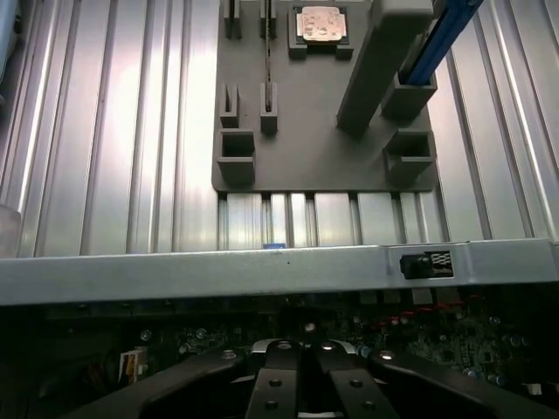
The camera sees the spot at <175, 230> at a depth of 304 millimeters.
When the spot at <522, 386> and the spot at <520, 274> are compared by distance to the camera, the closer is the spot at <520, 274>.
The estimated depth of the spot at <224, 38> from the camera is 359 millimeters.
A straight line from the spot at <224, 38> to the spot at <205, 116> would be 91 millimeters long.
Looking through the camera, the spot at <205, 116> is about 340 millimeters away.
Judging by eye, the spot at <52, 286> is 123 millimeters from the camera.
The camera depth at the spot at <335, 133> is 333 millimeters.
The direct distance between the spot at <335, 133> and the spot at <522, 386> works out to 252 millimeters.
